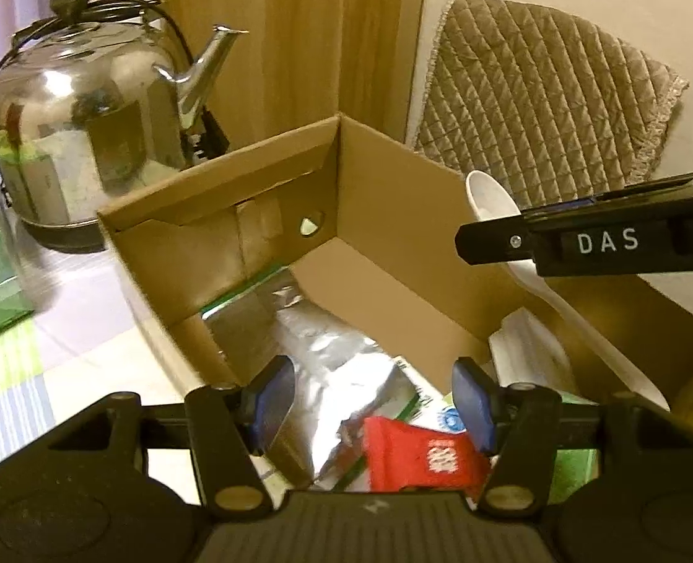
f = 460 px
I need to know: is the steel kettle located at (93, 132) over 0.48 m from the camera?
no
I'd like the distance from the camera to the silver foil bag located at (335, 355). I need it in metres. Roughly is fine.
roughly 0.27 m
Which object, the open cardboard box located at (397, 194) or the spoon located at (493, 200), has more distance to the camera?
the open cardboard box
From this vantage point, how far off is the red packet located at (425, 458), in metres? Roughly is fine.
roughly 0.21 m
Depth reading at the point at (666, 78), in metres? Roughly is fine.
roughly 0.46 m
How far is the point at (453, 47) from me, looking through this camera, in metres? Roughly is fine.
roughly 0.69 m
